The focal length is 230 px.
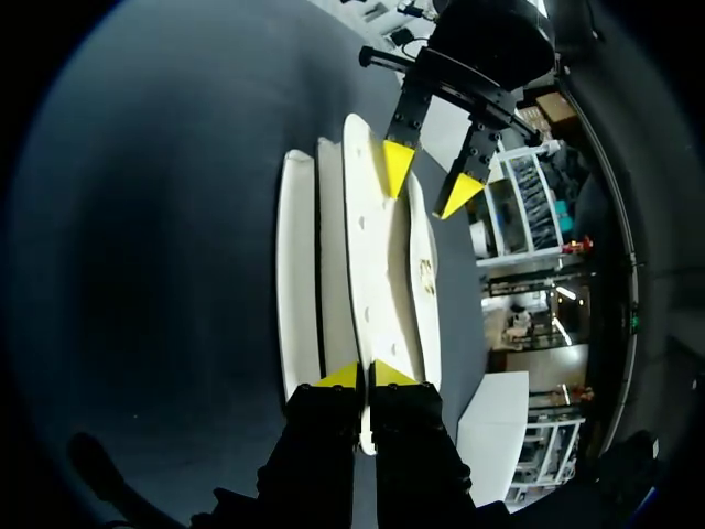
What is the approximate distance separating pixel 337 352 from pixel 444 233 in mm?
358

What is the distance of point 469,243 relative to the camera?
1.947 feet

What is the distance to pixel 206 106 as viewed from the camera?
99 mm

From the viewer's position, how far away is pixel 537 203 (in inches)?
75.25

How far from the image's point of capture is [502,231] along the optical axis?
226.2 cm

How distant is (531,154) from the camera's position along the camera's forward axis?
6.187ft

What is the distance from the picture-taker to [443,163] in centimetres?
48.5

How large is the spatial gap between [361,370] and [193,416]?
9.4 centimetres

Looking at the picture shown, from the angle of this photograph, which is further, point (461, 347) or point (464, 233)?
point (464, 233)

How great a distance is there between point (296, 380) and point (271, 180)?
0.437ft

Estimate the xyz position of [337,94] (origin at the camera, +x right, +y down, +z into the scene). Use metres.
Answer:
(-0.032, -0.215, 0.219)

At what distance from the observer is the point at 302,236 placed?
151 millimetres

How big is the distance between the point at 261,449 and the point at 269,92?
0.872 feet

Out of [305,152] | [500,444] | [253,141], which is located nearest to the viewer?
[253,141]

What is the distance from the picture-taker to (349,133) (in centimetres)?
12.3

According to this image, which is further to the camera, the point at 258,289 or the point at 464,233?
the point at 464,233

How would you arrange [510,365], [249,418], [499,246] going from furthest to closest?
1. [510,365]
2. [499,246]
3. [249,418]

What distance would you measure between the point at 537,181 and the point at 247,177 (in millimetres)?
2797

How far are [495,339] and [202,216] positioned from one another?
4.181 m

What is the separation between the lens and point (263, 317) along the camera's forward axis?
12.7 centimetres

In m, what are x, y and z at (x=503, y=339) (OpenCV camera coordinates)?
(2.353, 1.126, 3.316)

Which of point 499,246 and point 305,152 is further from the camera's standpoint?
point 499,246

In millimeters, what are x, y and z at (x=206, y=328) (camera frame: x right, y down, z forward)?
(-81, 29, 98)
